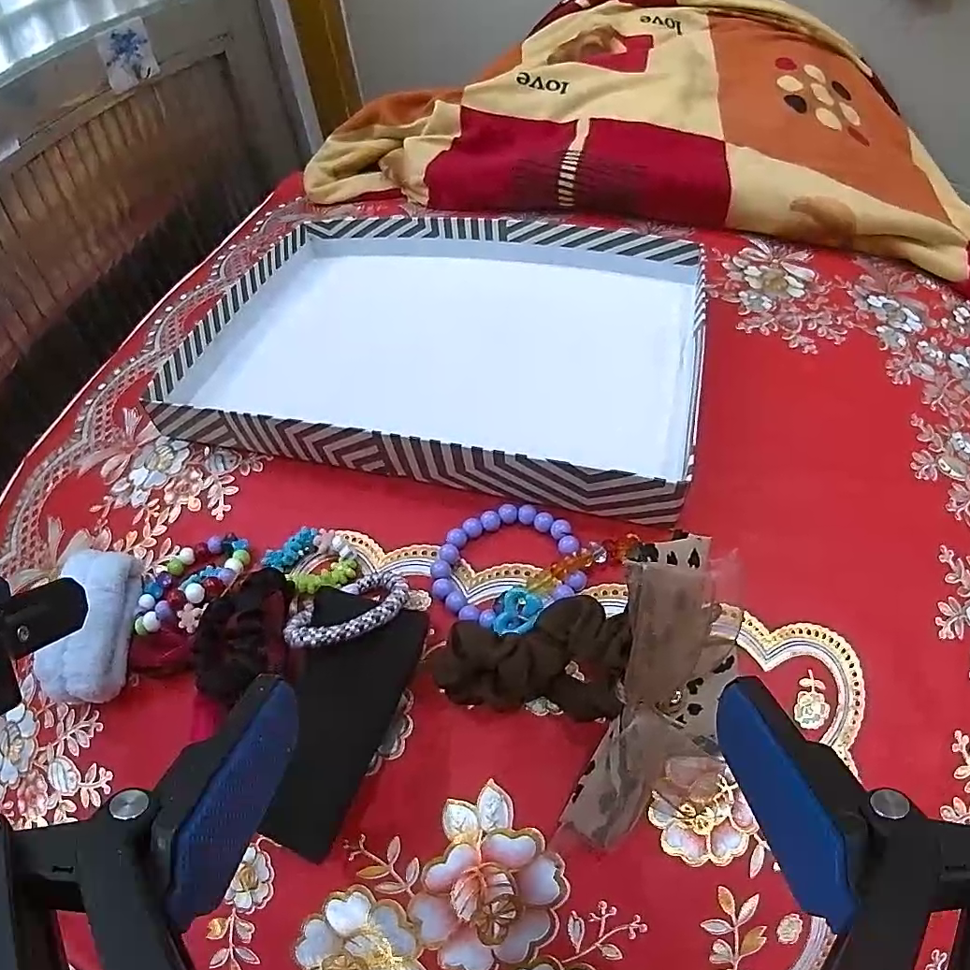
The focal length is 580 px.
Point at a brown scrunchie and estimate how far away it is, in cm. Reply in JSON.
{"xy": [531, 667], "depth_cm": 20.8}
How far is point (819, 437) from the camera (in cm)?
29.8
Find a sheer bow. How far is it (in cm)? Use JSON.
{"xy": [658, 667], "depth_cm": 18.2}
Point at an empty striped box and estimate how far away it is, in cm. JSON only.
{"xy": [399, 452], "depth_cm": 27.8}
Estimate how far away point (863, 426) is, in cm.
30.1
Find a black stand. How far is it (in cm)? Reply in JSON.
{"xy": [354, 723], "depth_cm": 20.6}
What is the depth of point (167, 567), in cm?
27.5
